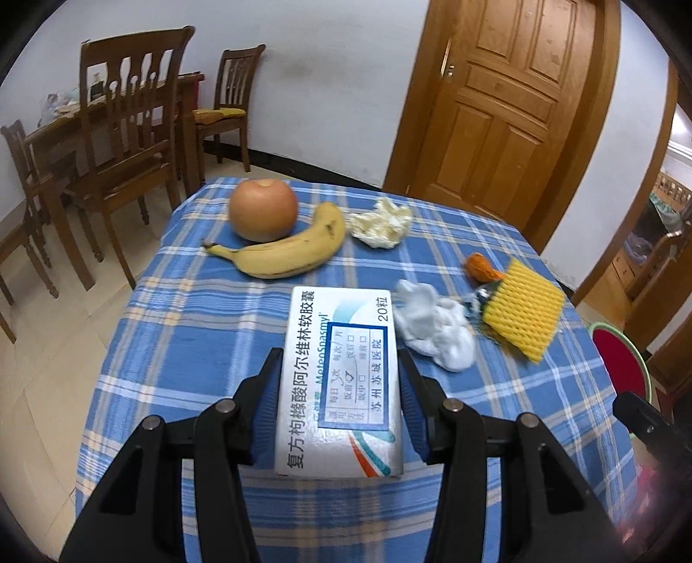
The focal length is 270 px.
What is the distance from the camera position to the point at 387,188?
1.418 metres

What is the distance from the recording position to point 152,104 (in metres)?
0.535

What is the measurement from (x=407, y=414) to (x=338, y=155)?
5.182 ft

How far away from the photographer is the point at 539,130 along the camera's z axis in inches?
37.24

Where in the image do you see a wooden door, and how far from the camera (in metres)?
(506, 95), 0.945 metres

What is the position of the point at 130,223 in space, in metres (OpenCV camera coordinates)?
(-1.181, -0.352, 1.101)

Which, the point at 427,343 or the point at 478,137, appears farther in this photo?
the point at 478,137

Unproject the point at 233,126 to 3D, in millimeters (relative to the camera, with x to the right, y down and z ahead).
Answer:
(-672, -985, 1321)

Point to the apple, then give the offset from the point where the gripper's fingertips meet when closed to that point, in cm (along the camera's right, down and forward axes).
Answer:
(263, 210), offset (-7.3, -10.4, 9.8)

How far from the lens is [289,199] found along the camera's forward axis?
0.806ft

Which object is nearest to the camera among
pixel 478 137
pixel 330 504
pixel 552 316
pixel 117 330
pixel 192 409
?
pixel 330 504

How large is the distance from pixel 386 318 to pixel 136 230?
1.489 meters

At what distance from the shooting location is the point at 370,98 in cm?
113.9

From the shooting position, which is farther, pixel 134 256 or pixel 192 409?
pixel 134 256

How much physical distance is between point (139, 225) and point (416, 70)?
1631 mm

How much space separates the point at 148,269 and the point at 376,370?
0.775 feet

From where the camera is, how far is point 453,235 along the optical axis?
35.4 centimetres

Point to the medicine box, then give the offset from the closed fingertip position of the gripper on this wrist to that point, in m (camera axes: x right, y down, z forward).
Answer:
(342, 381), offset (0.000, 0.003, -0.028)

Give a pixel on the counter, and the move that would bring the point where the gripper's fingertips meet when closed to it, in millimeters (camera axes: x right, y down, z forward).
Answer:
(195,329), offset (-113, -2, 49)

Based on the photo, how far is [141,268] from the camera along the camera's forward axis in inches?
35.85

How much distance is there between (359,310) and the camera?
4.83 inches
